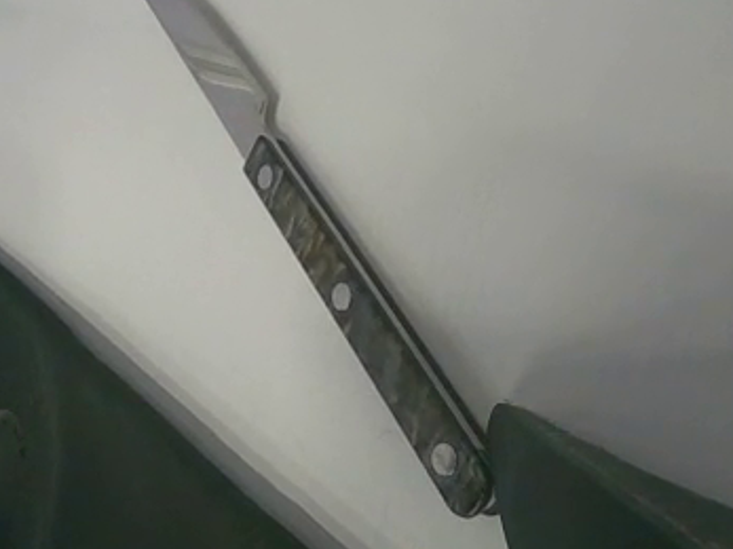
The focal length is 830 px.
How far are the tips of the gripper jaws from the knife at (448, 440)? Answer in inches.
Right now, the knife at (448, 440) is 1.6in from the gripper tips.

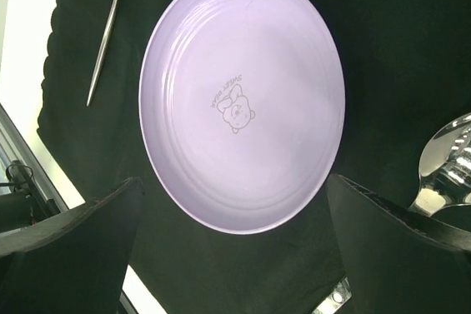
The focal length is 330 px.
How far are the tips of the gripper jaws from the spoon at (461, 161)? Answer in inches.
Right now, the spoon at (461, 161) is 4.7in from the gripper tips.

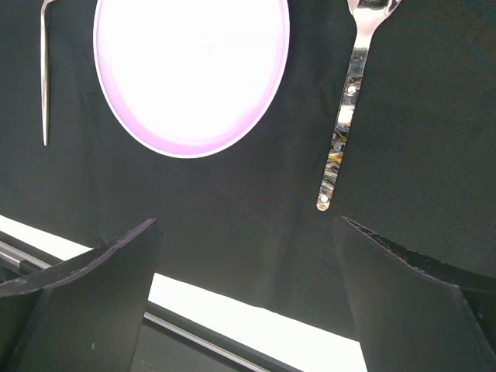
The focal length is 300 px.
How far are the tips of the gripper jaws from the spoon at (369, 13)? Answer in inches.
Right now, the spoon at (369, 13) is 8.0in from the gripper tips.

